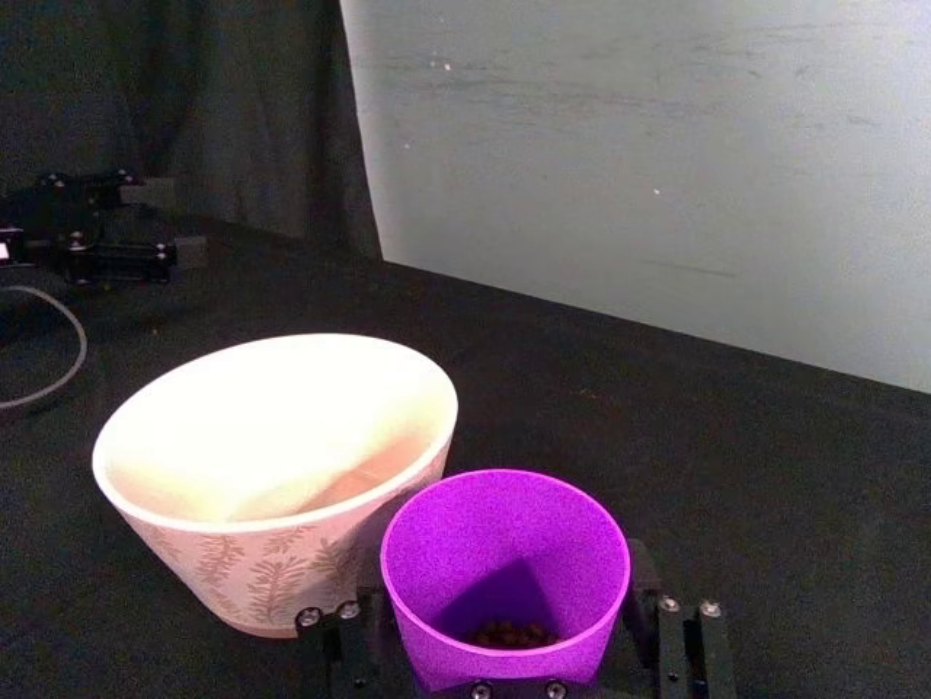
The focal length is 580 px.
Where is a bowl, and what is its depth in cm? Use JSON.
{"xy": [264, 570], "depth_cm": 17.4}
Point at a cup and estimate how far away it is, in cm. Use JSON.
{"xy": [502, 570], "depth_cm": 16.5}
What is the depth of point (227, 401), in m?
0.266
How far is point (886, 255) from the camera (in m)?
0.591
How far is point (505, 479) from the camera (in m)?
0.159
